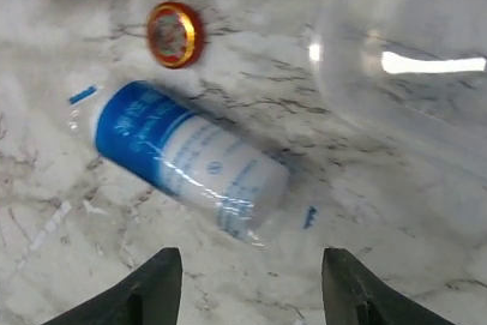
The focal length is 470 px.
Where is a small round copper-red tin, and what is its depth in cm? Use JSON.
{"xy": [173, 28], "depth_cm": 18.6}
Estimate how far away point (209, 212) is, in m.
0.175
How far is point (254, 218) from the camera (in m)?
0.171
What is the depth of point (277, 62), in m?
0.177
